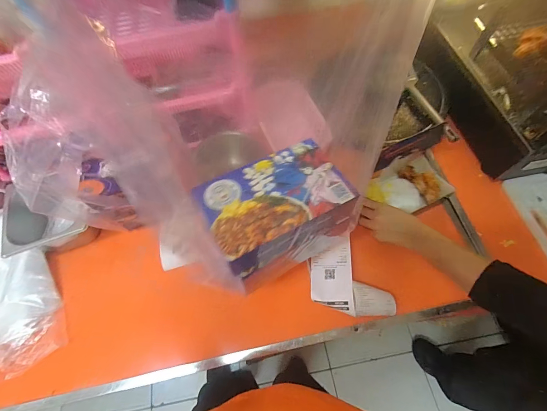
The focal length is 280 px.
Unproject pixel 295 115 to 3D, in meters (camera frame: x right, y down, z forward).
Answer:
(0.053, -0.223, 0.688)

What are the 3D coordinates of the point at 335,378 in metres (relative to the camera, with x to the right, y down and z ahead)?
(0.288, 0.802, 1.292)

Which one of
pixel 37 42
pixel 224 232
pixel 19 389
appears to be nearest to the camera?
pixel 224 232

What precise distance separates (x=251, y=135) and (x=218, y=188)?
387mm

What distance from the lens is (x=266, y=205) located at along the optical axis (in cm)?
32.9

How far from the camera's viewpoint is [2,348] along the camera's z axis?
0.527 m

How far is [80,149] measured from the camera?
54.4 centimetres

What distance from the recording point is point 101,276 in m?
0.659

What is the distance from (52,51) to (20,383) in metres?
0.640

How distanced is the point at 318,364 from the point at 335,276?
993 mm

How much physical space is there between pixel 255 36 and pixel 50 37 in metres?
0.374

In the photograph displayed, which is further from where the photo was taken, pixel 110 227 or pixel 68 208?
pixel 110 227

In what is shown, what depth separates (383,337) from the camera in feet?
4.402

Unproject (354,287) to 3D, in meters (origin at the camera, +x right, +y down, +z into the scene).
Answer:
(0.152, 0.155, 0.524)

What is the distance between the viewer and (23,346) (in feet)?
1.755

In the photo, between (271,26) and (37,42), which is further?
(271,26)

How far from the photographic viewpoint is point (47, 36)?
1.602 ft

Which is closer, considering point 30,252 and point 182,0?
point 182,0

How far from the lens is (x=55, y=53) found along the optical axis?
1.618 ft

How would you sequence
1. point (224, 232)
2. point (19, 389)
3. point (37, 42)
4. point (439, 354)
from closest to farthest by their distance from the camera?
1. point (224, 232)
2. point (37, 42)
3. point (19, 389)
4. point (439, 354)

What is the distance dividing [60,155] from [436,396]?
5.122ft

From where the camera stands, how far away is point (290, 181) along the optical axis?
0.347 meters

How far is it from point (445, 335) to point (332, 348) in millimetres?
517
